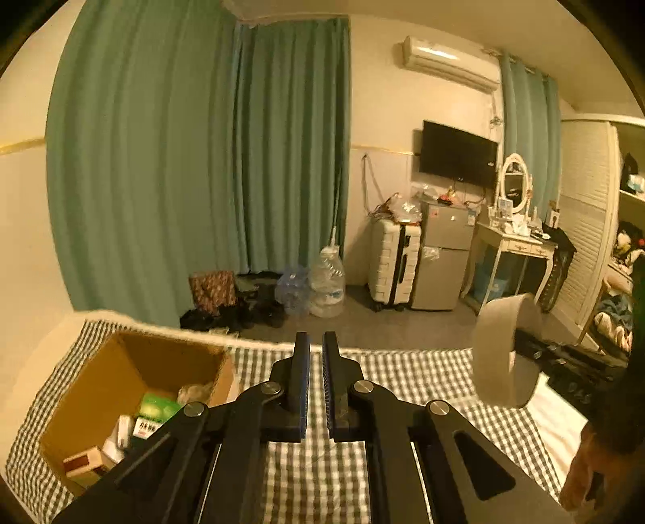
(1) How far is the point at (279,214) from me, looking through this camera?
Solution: The point at (279,214) has a depth from the camera of 6.5 feet.
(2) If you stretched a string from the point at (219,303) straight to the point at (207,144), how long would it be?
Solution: The estimated distance from the point at (207,144) to the point at (219,303) is 3.6 feet.
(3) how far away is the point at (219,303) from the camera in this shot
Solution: The estimated depth of the point at (219,303) from the camera is 5.2 feet.
